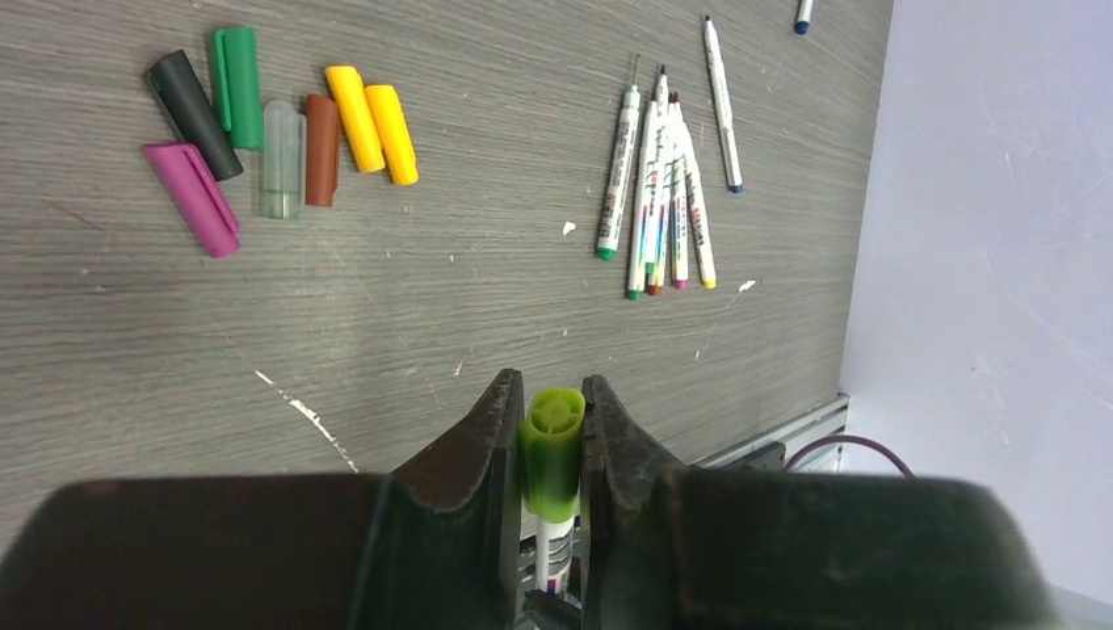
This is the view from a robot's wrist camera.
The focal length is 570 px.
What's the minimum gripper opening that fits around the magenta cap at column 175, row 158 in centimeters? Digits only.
1.5

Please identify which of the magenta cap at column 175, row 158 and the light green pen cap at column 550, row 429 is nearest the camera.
light green pen cap

